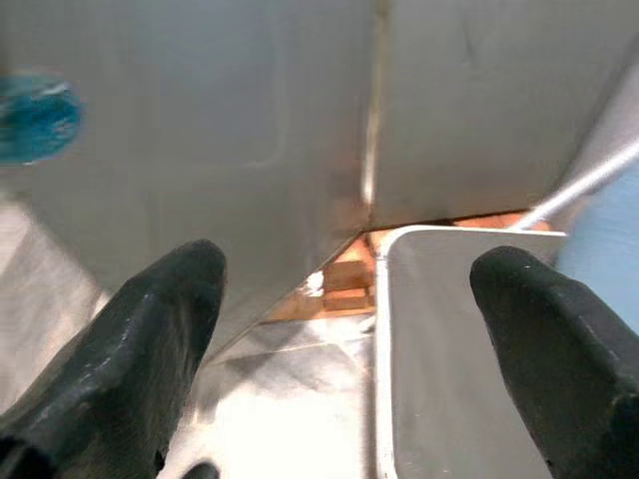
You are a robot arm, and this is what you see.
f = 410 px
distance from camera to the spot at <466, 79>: 64.4 centimeters
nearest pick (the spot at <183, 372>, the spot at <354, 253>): the spot at <183, 372>
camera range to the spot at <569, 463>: 6.9 centimeters
